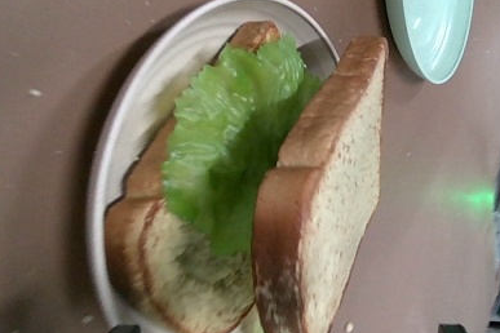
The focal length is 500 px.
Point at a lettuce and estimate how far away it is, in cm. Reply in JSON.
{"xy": [239, 107], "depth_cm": 23.5}
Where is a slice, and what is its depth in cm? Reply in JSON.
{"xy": [317, 199], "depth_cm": 18.4}
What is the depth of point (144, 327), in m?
0.217
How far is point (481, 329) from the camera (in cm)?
90.7
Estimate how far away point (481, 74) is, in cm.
72.4
